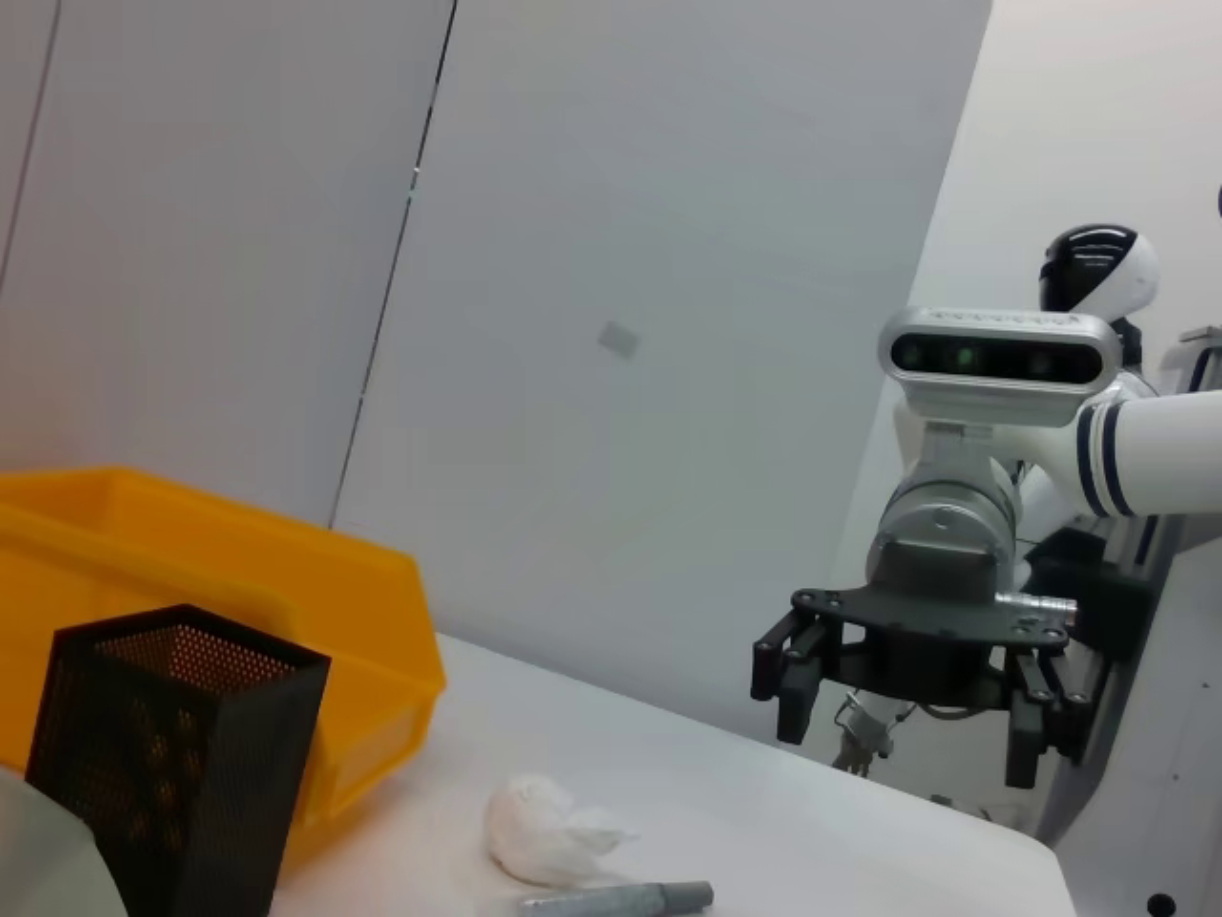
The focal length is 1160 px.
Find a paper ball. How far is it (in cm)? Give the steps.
Position in the image: (545, 831)
Edge pixels: (489, 801), (600, 868)
Size in pixels = √((600 - 489)² + (868 - 801)²) = 130 px
Actual size ≈ 6.6 cm
Distance = focal length · actual size / size in pixels = 1160 · 6.6 / 130 = 58.9 cm
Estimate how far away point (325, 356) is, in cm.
90.1
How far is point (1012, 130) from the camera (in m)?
2.472
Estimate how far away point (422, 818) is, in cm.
59.7
